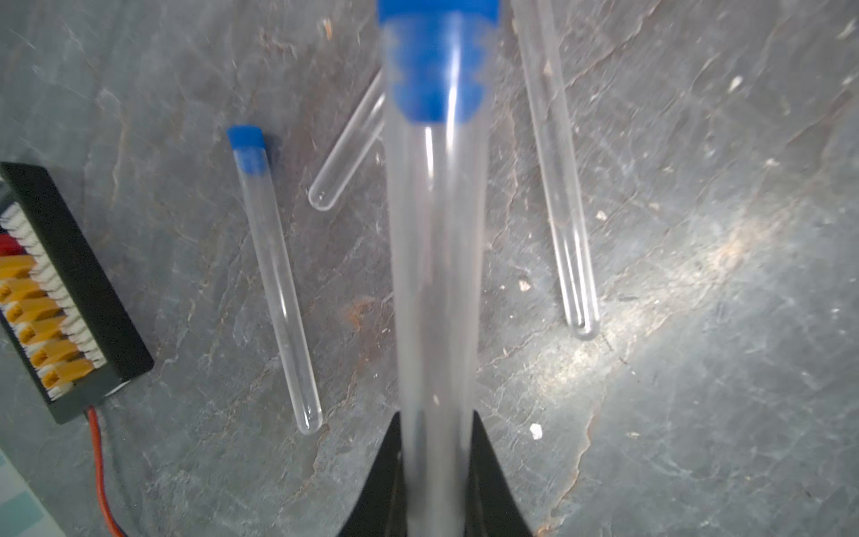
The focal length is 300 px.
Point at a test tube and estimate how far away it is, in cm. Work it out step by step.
Pixel: (246, 137)
Edge pixels: (243, 125), (314, 431)
Apparent size = √((314 − 243)² + (431 − 125)²) = 314 px
True size ≈ 16.4 cm
Depth = focal length × true size ÷ apparent size = 300 × 16.4 ÷ 314 = 15.7 cm
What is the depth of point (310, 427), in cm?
17.9
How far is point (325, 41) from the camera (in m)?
0.153
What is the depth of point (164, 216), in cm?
18.2
